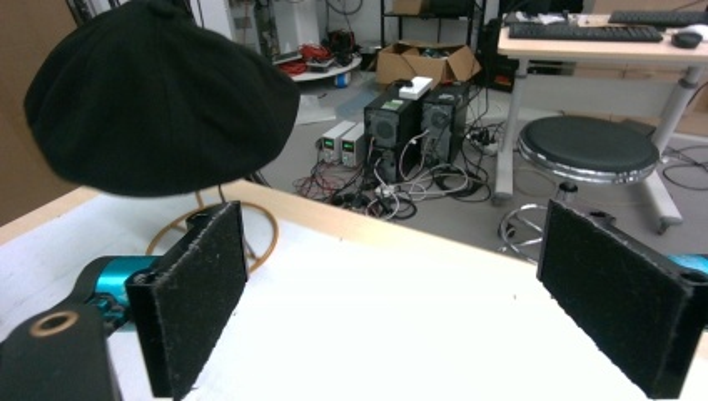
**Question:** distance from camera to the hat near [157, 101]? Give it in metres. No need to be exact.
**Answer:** 0.28 metres.

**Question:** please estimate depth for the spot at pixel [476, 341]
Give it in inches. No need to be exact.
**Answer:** 13 inches.

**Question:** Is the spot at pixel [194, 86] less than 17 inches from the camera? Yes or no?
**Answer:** Yes.

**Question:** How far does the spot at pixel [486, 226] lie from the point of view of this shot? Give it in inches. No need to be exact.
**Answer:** 56 inches.

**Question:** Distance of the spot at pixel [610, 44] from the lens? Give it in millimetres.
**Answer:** 1110 millimetres.

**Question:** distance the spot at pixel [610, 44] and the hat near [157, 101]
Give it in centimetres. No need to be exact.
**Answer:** 132 centimetres.

